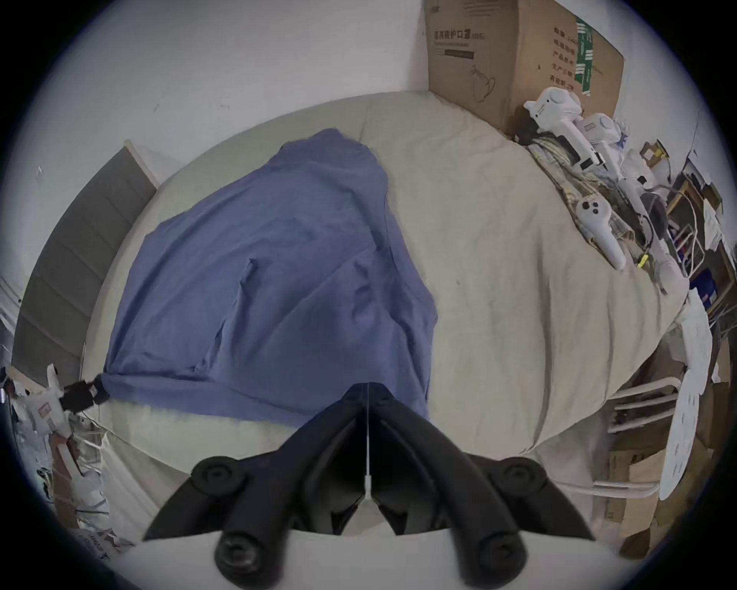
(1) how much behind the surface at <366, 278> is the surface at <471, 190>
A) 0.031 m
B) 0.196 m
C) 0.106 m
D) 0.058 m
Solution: D
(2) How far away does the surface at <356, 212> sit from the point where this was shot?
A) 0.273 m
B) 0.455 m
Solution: A
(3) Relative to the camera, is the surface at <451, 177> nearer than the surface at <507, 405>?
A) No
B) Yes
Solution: A
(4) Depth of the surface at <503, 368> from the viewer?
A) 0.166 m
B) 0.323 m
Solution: A
